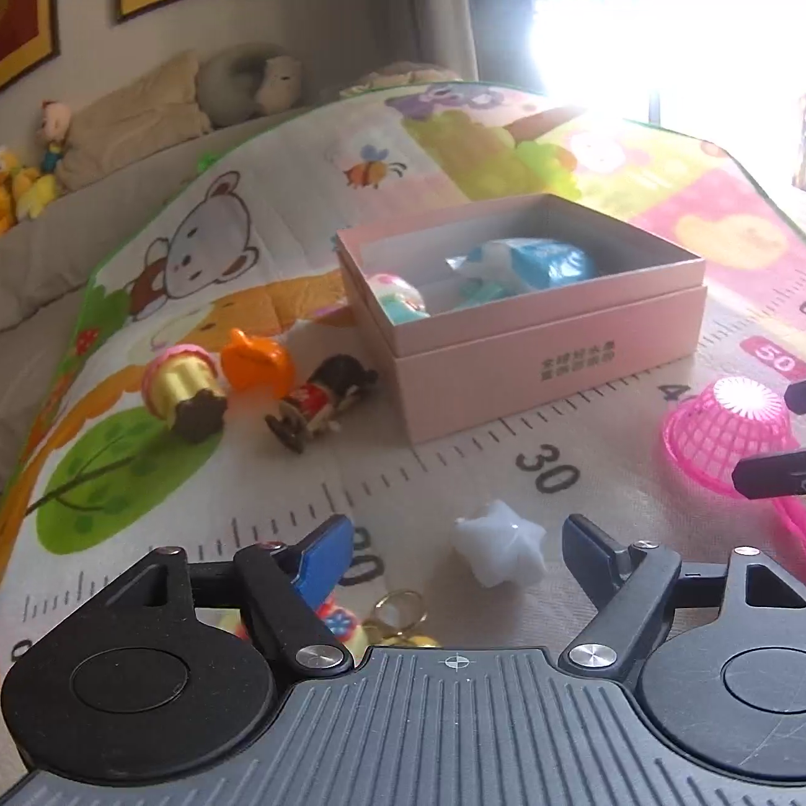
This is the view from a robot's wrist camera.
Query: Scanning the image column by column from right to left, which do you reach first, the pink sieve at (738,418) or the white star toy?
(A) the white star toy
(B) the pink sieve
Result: (B)
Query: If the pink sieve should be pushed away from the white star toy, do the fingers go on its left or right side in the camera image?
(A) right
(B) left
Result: (B)
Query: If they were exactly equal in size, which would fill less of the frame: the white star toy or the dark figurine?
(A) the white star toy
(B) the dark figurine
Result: (B)
